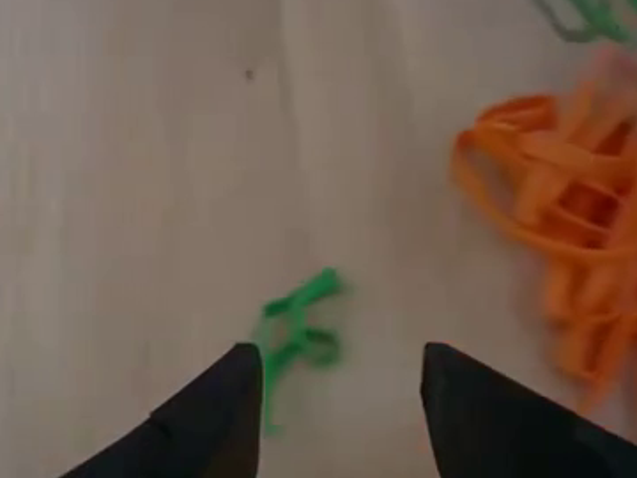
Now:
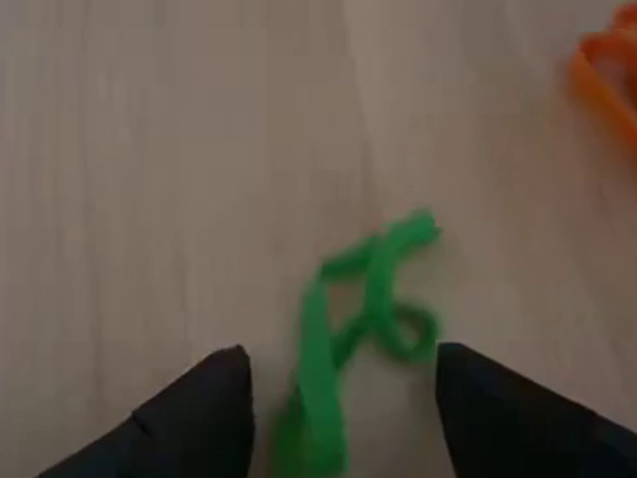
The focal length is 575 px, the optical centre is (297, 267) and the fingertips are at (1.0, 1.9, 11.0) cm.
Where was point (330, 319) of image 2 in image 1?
[270, 343]
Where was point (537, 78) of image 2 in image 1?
[429, 161]
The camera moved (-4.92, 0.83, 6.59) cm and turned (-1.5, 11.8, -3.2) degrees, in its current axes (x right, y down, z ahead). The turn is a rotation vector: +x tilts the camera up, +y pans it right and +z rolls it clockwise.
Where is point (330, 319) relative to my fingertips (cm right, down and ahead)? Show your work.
In image 1: (270, 343)
Lens distortion: small
Without the rotation = (270, 343) rotated by (1.5, -11.8, 3.2) degrees = (145, 325)
Disparity in x = 145 - 330 = -185 px
Pixels from centre = 145 - 297 = -152 px
Depth = (focal length × move right - pixels from centre × move ahead) / disparity = (575 × (-4.92) - (-152) × 6.59) / (-185) = (-2829 - (-1001.68)) / (-185) = -1827.32 / (-185) = 9.9 cm
Right of the camera = (x - centre x) × depth / focal length = (330 - 297) × 9.9 / 575 = 0.6 cm
Down from the camera = (y - centre y) × depth / focal length = (319 - 267) × 9.9 / 575 = 0.9 cm
Offset = (right, down, depth) - fingertips = (0.6, 0.9, 9.9) - (1.0, 1.9, 11.0) = (-0.4, -1.0, -1.1) cm
Would closing now pinch that exact spot? maybe
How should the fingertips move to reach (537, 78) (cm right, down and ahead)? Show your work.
In image 1: (429, 161)
Lens distortion: small
Without the rotation = (429, 161) rotated by (1.5, -11.8, 3.2) degrees = (315, 152)
Disparity in x = 315 - 537 = -222 px
Pixels from centre = 315 - 297 = 18 px
Depth = (focal length × move right - pixels from centre × move ahead) / disparity = (575 × (-4.92) - 18 × 6.59) / (-222) = (-2829 - 118.62) / (-222) = -2947.62 / (-222) = 13.3 cm
Right of the camera = (x - centre x) × depth / focal length = (537 - 297) × 13.3 / 575 = 5.6 cm
Down from the camera = (y - centre y) × depth / focal length = (78 - 267) × 13.3 / 575 = -4.4 cm
Offset = (right, down, depth) - fingertips = (5.6, -4.4, 13.3) - (1.0, 1.9, 11.0) = (4.6, -6.3, 2.3) cm
Would closing now pinch that exact spot? no
